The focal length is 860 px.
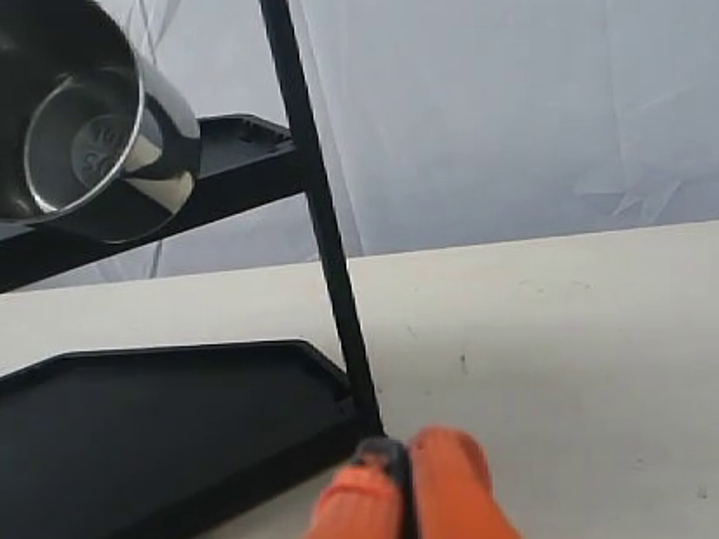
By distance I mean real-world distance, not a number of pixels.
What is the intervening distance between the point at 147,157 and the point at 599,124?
19.86 inches

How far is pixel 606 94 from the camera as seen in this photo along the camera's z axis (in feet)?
2.333

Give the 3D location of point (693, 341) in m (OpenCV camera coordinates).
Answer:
(0.206, 0.045, 0.519)

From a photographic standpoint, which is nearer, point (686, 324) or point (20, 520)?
point (20, 520)

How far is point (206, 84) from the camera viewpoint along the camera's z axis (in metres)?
0.793

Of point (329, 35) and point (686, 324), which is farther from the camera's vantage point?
point (329, 35)

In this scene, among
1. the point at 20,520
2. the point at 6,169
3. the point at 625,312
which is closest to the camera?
the point at 6,169

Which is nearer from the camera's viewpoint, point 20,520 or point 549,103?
point 20,520

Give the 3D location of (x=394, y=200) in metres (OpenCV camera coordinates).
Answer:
(0.033, -0.064, 0.800)

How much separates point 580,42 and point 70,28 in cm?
47.8

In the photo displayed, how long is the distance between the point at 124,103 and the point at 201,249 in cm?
54.9

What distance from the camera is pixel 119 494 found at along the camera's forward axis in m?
0.473

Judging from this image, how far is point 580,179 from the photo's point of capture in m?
0.750

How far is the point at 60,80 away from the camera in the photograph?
366 millimetres

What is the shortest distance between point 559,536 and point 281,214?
1.728 feet

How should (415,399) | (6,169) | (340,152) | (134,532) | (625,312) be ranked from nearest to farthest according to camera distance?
1. (6,169)
2. (134,532)
3. (415,399)
4. (625,312)
5. (340,152)

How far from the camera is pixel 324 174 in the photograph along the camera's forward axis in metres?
0.423

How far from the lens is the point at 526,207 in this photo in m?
0.773

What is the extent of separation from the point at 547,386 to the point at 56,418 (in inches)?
12.27

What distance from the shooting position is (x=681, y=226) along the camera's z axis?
2.206 feet

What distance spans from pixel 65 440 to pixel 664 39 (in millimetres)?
533

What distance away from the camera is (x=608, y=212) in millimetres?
758

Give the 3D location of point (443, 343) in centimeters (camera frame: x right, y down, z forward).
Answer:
(5.7, 5.0, 57.9)
